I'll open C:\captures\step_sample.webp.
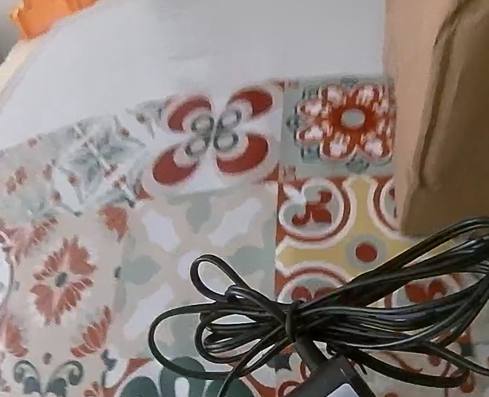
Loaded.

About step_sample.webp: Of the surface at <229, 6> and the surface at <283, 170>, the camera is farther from the surface at <229, 6>.
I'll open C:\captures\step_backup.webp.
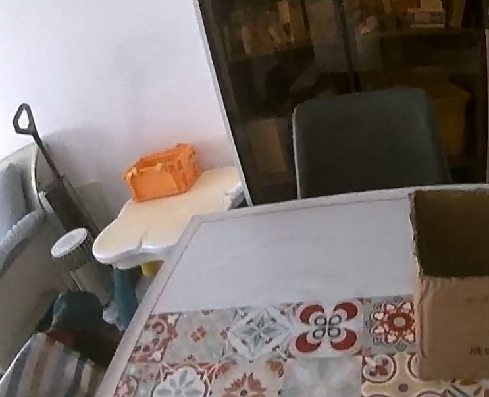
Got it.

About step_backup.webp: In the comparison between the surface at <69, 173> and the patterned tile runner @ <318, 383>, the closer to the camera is the patterned tile runner @ <318, 383>.
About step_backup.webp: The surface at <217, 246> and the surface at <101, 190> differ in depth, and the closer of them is the surface at <217, 246>.
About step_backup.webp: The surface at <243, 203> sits one hundred fifty-seven centimetres from the camera.
